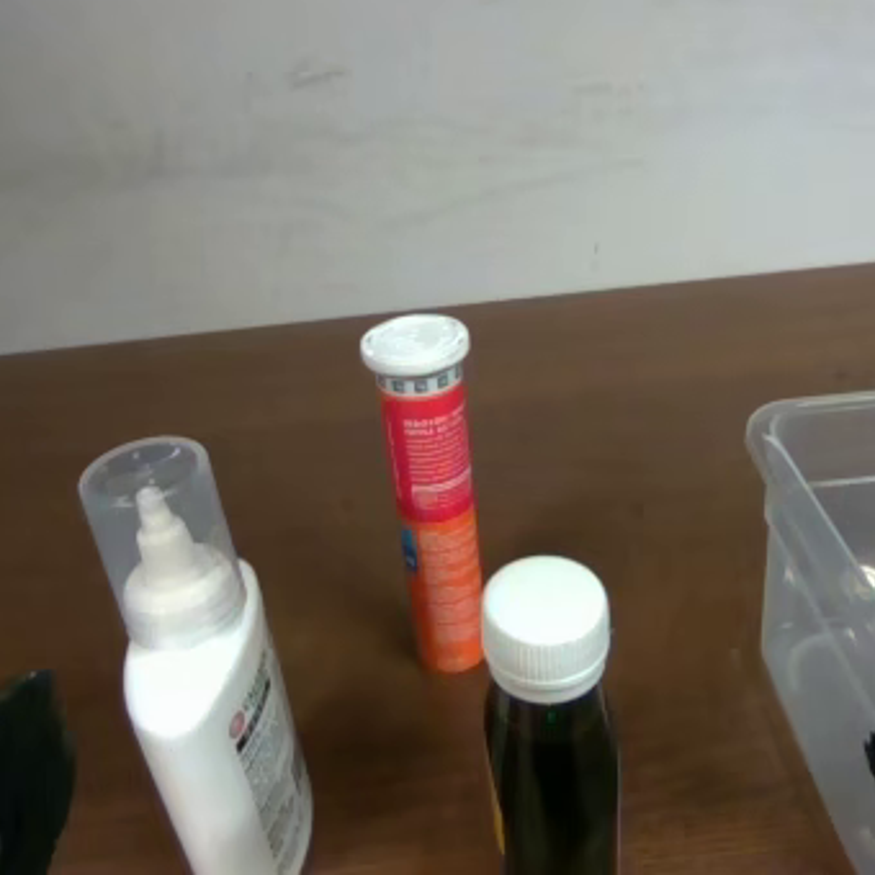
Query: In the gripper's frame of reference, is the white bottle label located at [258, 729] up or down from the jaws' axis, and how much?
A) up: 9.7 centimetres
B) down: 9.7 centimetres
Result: B
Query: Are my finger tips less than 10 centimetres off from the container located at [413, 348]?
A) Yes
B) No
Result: B
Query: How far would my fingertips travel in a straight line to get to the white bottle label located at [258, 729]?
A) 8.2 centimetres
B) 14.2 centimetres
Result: B
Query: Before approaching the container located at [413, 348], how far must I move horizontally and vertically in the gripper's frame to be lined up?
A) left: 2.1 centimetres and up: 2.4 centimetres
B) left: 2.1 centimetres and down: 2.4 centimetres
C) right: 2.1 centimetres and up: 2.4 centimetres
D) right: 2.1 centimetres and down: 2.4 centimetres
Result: B
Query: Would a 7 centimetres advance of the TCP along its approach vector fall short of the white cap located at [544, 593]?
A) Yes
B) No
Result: A
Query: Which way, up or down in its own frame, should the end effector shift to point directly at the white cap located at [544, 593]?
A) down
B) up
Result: A
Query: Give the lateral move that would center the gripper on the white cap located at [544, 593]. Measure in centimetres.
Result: right: 1.5 centimetres
